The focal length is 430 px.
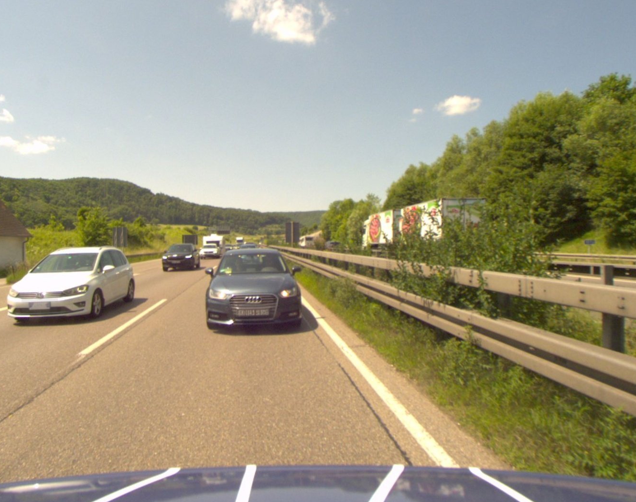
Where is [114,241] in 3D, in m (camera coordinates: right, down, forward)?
(-23.31, -1.10, 46.06)

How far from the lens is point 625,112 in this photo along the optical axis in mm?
35961

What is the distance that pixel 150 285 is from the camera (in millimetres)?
17033

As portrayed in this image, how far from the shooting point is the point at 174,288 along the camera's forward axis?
615 inches

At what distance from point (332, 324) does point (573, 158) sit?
125 feet

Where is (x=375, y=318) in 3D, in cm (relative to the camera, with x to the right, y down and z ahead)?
(93, 120, 799)

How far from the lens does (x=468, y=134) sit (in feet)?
213

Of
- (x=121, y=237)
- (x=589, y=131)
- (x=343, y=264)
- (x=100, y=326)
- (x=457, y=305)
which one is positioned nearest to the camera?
(x=457, y=305)

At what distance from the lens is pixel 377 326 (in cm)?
749

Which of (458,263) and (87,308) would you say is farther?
(87,308)

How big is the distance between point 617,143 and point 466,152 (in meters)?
29.7

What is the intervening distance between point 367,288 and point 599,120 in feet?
116

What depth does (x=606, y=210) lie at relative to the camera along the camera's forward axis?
1250 inches

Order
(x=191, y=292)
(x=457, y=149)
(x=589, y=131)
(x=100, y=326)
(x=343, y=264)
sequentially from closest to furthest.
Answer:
(x=100, y=326) < (x=343, y=264) < (x=191, y=292) < (x=589, y=131) < (x=457, y=149)

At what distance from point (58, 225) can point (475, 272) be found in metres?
63.5

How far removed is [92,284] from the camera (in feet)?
28.5

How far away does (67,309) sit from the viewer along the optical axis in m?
7.90

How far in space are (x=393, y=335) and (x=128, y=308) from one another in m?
7.35

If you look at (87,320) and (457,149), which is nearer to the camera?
(87,320)

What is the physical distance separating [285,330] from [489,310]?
4.02m

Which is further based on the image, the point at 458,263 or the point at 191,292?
the point at 191,292

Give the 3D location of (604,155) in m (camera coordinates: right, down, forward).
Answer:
(20.44, -7.03, 35.71)

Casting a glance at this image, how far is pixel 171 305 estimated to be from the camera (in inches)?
444
